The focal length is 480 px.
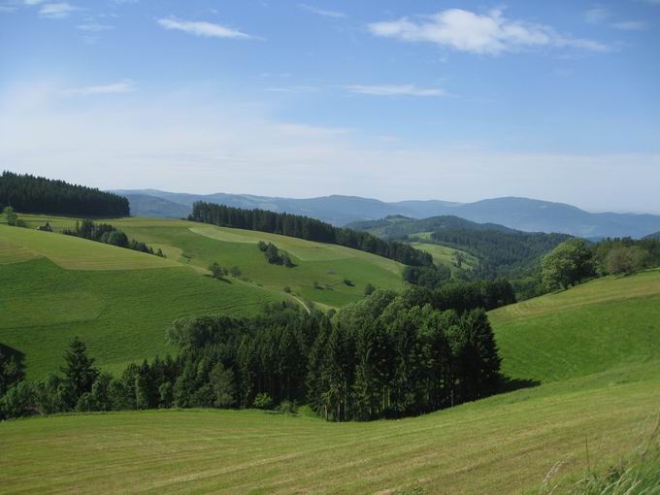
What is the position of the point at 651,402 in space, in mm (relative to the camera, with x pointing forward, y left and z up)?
(24047, -16011, -7704)

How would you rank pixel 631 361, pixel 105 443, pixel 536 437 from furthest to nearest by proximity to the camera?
pixel 631 361 → pixel 105 443 → pixel 536 437

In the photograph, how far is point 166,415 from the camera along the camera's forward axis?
51.2 meters

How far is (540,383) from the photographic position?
52875mm

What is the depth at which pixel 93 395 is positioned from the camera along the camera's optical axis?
210 feet

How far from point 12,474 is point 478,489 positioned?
88.3 ft

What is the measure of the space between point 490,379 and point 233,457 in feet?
130

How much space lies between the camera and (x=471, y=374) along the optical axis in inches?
2303

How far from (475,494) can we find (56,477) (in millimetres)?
23637

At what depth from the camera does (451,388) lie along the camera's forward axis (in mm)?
59688

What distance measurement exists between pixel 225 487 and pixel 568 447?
1403 centimetres

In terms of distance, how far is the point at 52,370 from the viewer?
73.6 m

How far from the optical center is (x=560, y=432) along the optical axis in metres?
20.4

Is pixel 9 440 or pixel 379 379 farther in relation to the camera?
pixel 379 379

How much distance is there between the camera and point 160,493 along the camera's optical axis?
21.7 meters

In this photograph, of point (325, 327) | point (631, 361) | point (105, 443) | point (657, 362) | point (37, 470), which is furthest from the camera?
point (325, 327)

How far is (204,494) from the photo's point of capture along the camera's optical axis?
20609mm

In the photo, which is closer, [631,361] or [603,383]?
[603,383]

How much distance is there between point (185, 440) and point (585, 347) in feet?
156

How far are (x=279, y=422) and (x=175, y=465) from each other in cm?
2242

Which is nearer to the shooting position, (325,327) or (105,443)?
(105,443)

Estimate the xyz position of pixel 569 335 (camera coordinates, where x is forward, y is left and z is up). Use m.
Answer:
(63.09, -31.24, -11.47)

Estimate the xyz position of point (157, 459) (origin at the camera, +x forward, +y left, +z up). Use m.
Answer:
(29.41, 10.48, -12.91)
